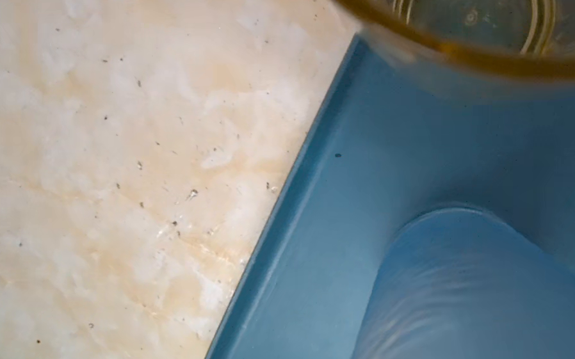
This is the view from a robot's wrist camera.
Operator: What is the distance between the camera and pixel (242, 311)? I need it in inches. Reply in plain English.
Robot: Roughly 8.4 inches from the viewpoint.
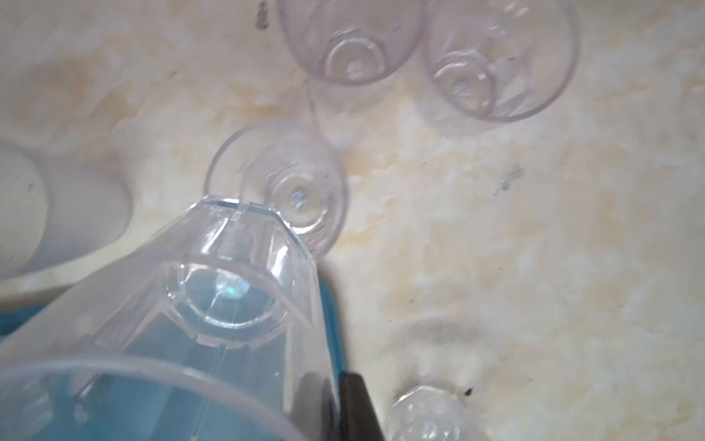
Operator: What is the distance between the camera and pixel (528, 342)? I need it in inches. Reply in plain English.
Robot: Roughly 11.8 inches from the viewpoint.
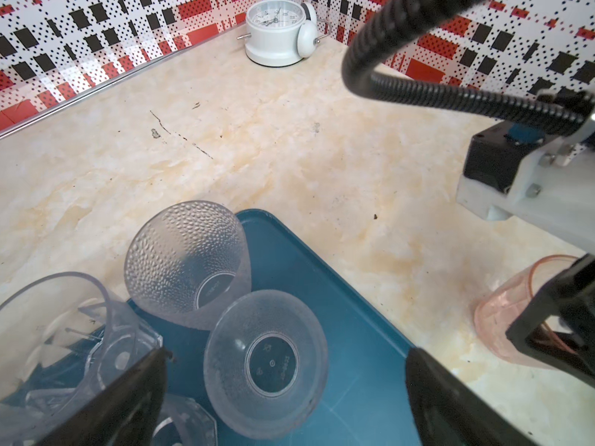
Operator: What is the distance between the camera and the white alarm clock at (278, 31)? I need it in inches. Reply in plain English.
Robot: Roughly 15.8 inches from the viewpoint.
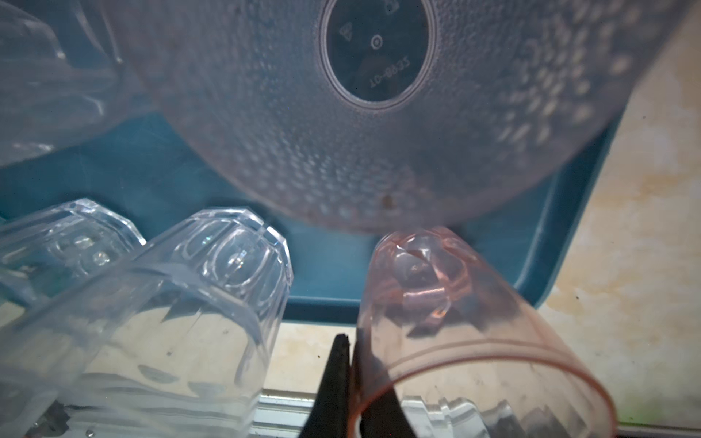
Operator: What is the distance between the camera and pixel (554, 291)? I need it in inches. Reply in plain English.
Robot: Roughly 5.8 inches from the viewpoint.
